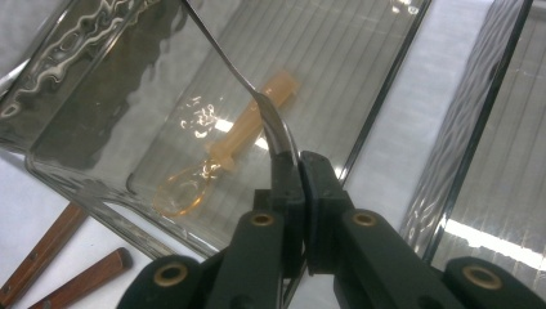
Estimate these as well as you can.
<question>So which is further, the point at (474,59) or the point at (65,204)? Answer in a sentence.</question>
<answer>Of the point at (474,59) and the point at (65,204), the more remote from the camera is the point at (65,204).</answer>
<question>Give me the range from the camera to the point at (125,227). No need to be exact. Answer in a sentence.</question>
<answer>The point at (125,227) lies at roughly 13 cm from the camera.</answer>
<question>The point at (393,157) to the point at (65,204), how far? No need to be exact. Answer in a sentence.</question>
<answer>The distance from the point at (393,157) to the point at (65,204) is 25 cm.</answer>
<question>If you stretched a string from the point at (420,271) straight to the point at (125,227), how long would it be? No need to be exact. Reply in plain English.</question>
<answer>Straight-line distance, the point at (420,271) to the point at (125,227): 13 cm.</answer>
